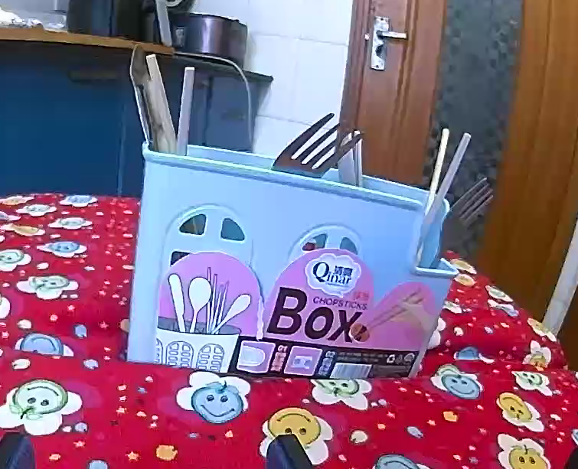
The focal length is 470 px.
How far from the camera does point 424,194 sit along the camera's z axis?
1.034ft

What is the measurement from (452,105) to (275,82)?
60.1 cm

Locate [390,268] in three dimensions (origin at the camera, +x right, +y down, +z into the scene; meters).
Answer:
(0.055, 0.016, 0.254)

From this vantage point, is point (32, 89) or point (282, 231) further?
point (32, 89)

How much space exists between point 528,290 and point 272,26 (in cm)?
123.1

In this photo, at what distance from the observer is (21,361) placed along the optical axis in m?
0.205

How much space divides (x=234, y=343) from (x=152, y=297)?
49 millimetres

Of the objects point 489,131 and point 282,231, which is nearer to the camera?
point 282,231

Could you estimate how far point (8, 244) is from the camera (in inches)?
13.37

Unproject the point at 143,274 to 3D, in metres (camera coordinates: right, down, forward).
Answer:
(-0.072, 0.019, 0.227)

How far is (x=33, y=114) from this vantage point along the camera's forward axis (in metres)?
0.681

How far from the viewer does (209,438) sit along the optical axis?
19.3 cm

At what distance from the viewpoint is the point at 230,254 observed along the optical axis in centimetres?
22.7

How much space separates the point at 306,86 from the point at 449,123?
48.9 cm

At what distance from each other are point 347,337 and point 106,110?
77.8 centimetres

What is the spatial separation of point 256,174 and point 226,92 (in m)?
1.219

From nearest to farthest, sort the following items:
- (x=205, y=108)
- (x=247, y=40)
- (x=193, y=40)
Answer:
(x=205, y=108), (x=193, y=40), (x=247, y=40)

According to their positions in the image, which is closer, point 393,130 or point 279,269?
point 279,269

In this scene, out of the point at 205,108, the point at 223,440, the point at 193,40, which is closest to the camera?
the point at 223,440

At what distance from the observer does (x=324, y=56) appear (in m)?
1.536

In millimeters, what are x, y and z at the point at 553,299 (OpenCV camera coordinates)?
(935, 169, 1448)

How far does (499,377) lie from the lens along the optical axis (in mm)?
298

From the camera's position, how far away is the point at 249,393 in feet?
0.755
